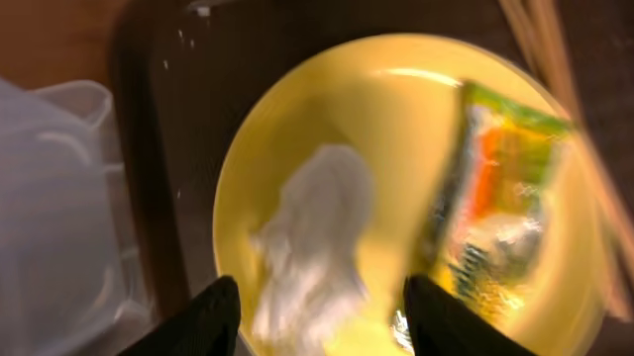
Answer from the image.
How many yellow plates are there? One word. One
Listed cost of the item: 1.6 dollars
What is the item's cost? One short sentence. The item costs 1.6 dollars.
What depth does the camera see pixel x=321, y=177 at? 15.9 centimetres
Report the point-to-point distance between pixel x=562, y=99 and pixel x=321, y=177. 13.6 centimetres
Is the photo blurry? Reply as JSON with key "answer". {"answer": "yes"}
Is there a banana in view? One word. No
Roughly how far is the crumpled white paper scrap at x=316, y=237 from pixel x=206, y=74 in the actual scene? 10.5 centimetres
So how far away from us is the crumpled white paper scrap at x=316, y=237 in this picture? 14.7 centimetres
